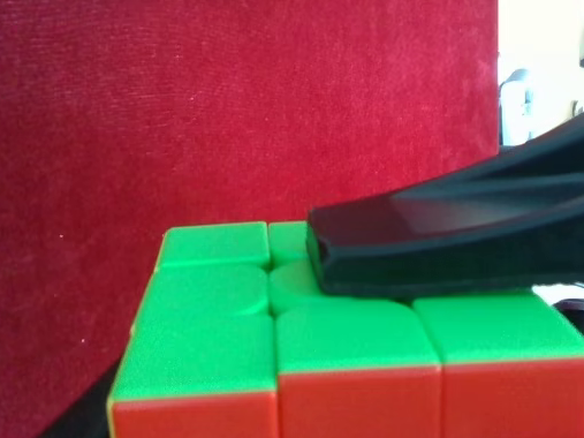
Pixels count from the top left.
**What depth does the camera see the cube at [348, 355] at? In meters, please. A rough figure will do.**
0.08 meters

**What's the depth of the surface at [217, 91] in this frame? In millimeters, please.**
424 millimeters

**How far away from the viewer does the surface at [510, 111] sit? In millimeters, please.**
1405 millimeters

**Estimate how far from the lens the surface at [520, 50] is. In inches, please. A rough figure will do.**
106 inches

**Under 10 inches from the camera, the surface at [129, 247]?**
No

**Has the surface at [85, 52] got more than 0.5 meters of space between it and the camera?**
No

